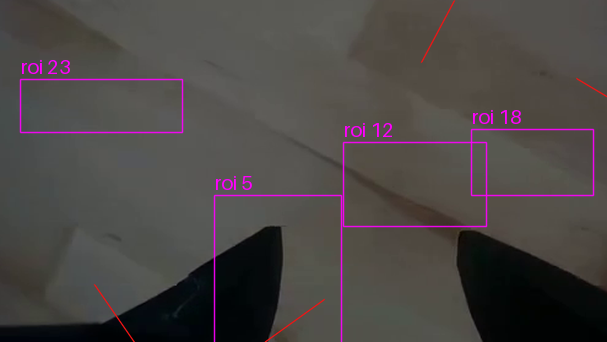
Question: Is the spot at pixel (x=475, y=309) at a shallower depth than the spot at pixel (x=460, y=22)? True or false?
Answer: true

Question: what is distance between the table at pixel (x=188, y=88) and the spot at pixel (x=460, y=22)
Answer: Estimated: 5in.

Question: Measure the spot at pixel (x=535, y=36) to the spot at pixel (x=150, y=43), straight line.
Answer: About 7in.

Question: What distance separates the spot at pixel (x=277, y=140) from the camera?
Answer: It's about 8in away.

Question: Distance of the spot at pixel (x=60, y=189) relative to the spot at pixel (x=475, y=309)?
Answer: approx 8in

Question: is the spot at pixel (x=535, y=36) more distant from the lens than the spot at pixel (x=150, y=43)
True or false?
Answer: false

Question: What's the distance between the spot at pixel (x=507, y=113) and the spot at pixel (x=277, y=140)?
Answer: My estimate is 4in.

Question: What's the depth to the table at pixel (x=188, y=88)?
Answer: About 8in.

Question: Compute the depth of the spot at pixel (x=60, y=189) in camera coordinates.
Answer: About 8in.

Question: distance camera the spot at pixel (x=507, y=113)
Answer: Roughly 7in from the viewpoint.

